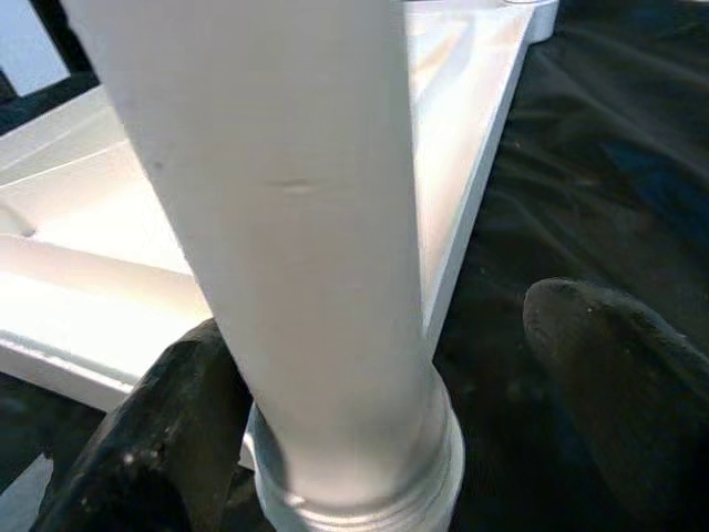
### Who is nearer to the camera, the spot at [270, 461] or the leg at pixel [300, 222]? Use a full sentence.
Depth-wise, of the spot at [270, 461] and the leg at pixel [300, 222], the nearer is the leg at pixel [300, 222].

### The spot at [563, 41] and the spot at [53, 426]: which of them is farther from the lens? Use a full sentence.
Of the spot at [563, 41] and the spot at [53, 426], the more remote from the camera is the spot at [563, 41].

### I want the one farther from the camera, the spot at [648, 293] or the spot at [646, 514]. Use a full sentence.
Depth comparison of the spot at [648, 293] and the spot at [646, 514]: the farther is the spot at [648, 293].

